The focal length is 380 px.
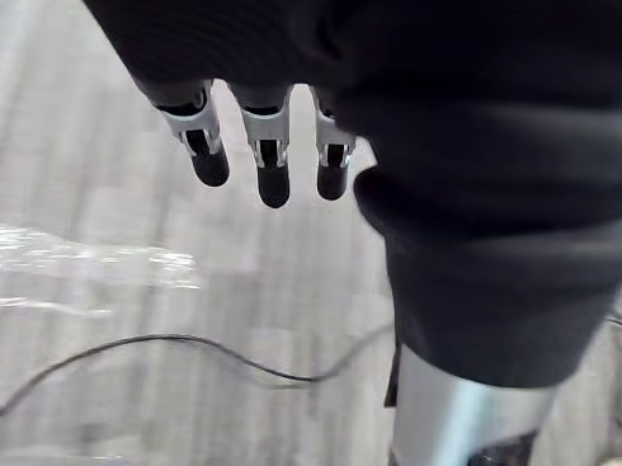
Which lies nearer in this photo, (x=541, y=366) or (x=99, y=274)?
(x=541, y=366)

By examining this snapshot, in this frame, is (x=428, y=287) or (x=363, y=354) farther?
(x=363, y=354)

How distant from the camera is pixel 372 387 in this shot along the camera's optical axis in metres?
0.740

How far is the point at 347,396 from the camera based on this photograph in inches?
28.00

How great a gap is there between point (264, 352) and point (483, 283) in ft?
2.048

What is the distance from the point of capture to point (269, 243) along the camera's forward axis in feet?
2.255

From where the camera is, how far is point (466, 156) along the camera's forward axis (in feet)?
0.190

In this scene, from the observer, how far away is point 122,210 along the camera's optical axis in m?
0.590

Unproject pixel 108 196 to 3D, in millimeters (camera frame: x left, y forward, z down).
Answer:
(305, 585, -54)

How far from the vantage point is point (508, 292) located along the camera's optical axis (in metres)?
0.068

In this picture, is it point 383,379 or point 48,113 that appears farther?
point 383,379

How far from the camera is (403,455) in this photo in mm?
109

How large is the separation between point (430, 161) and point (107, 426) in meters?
0.619

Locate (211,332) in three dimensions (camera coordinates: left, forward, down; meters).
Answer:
(0.161, 0.613, 0.162)

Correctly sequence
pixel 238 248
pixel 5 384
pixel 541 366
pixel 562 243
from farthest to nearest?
pixel 238 248
pixel 5 384
pixel 541 366
pixel 562 243

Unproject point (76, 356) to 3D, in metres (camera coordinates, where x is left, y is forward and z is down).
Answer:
(0.323, 0.528, 0.171)

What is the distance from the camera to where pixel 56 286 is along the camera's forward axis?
0.536m

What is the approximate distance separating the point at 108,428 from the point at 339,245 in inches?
18.70

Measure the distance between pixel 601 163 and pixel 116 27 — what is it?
3.36 inches

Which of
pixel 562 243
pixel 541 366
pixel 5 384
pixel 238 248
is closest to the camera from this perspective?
pixel 562 243

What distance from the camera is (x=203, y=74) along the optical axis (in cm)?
8.4

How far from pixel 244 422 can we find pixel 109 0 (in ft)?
2.147

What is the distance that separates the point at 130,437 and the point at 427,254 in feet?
2.005
